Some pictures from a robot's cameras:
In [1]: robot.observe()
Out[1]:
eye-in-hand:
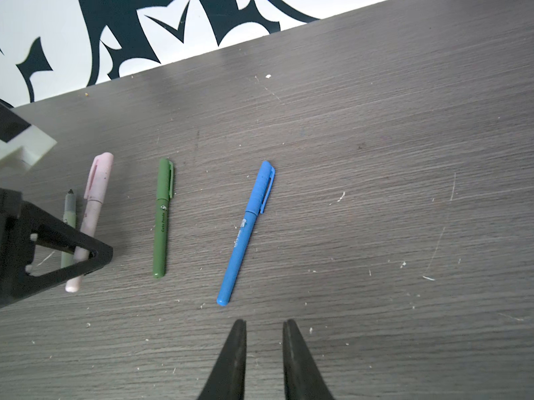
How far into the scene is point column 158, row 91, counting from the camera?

15.1 inches.

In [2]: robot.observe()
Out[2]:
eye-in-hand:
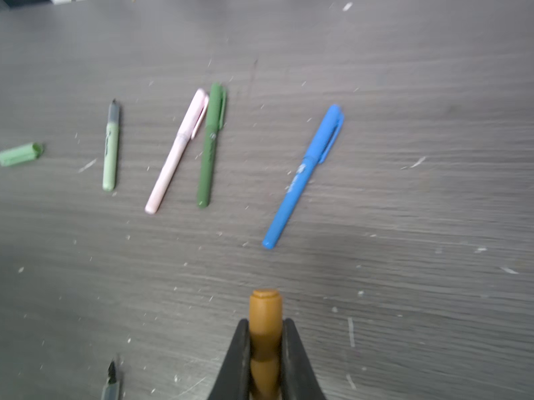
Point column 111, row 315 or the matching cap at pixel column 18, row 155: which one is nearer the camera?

Point column 111, row 315.

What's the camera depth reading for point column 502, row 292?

5.7 inches.

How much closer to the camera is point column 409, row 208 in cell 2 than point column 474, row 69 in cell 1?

3.1 inches.

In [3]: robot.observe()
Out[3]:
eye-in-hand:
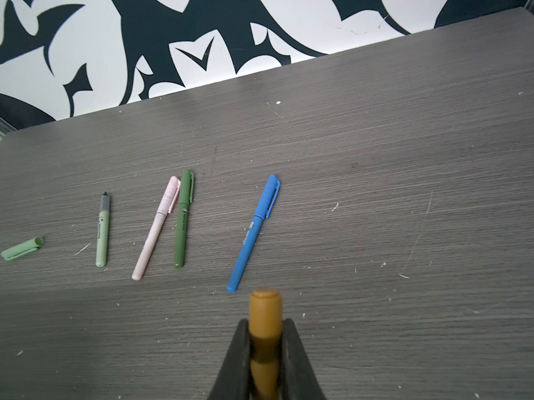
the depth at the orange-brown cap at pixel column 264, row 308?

3.2 inches.

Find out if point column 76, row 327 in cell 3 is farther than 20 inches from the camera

No.

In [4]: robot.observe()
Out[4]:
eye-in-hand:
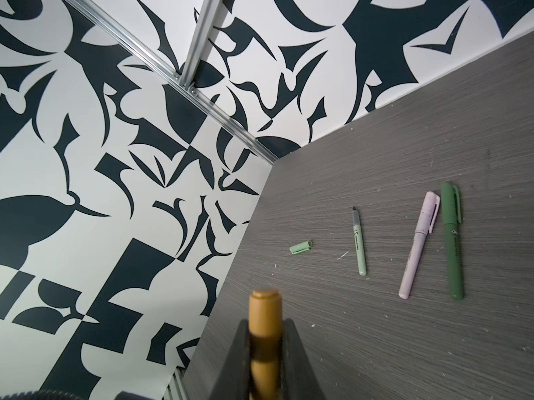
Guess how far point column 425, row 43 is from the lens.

16.2 inches.

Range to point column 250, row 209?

33.8 inches.

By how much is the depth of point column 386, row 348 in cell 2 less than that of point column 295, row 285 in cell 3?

2.9 inches.

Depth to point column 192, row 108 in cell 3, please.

17.3 inches.

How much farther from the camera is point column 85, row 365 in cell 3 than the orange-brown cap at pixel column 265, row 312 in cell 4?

5.9 inches.

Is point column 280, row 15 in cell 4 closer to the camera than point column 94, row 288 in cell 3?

No.

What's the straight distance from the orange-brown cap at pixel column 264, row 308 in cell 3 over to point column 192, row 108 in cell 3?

17.2 inches.

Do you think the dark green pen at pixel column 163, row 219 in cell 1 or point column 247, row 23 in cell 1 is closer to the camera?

The dark green pen at pixel column 163, row 219 in cell 1.

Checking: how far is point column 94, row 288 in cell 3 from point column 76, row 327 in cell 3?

1.6 inches.

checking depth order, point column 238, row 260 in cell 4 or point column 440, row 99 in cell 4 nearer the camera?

Point column 440, row 99 in cell 4.

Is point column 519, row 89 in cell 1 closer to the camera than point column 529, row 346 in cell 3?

No.

